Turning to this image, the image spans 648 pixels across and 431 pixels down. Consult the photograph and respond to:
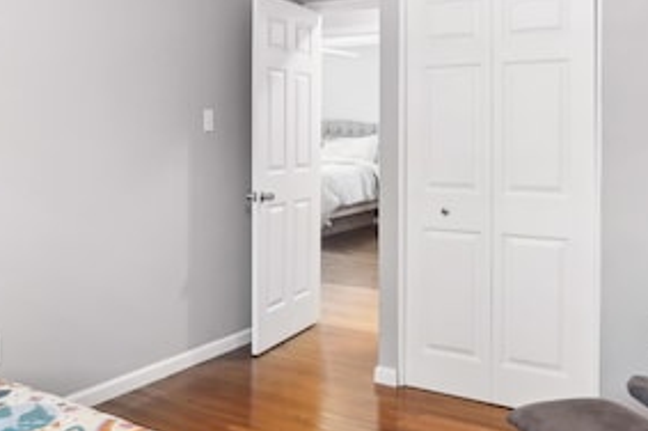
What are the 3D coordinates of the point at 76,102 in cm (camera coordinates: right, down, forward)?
(-116, -54, 297)

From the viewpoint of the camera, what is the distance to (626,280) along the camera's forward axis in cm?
299

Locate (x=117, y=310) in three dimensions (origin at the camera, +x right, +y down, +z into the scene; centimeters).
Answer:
(-104, 46, 331)

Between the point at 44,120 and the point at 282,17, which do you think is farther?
the point at 282,17

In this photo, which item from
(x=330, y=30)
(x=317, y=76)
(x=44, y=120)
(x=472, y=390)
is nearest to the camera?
(x=44, y=120)

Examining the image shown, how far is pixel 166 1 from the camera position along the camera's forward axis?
11.1ft

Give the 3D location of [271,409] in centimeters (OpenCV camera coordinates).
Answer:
(-26, 90, 325)

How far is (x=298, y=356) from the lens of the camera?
3980mm

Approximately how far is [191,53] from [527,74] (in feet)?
5.93

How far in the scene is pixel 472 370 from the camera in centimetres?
340

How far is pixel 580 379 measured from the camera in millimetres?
3155

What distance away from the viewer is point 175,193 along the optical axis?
3.58m

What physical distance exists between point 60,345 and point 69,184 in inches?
28.8

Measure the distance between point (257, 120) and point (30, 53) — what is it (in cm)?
140

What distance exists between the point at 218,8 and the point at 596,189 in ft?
7.49

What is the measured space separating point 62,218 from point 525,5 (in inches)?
93.6

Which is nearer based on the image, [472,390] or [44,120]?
[44,120]

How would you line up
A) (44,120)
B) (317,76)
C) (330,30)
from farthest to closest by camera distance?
(330,30)
(317,76)
(44,120)

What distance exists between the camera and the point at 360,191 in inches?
300

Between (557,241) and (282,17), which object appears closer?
(557,241)

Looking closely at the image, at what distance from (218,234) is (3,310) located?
1.40 meters

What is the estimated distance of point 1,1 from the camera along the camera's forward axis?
2588mm

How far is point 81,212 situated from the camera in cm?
306
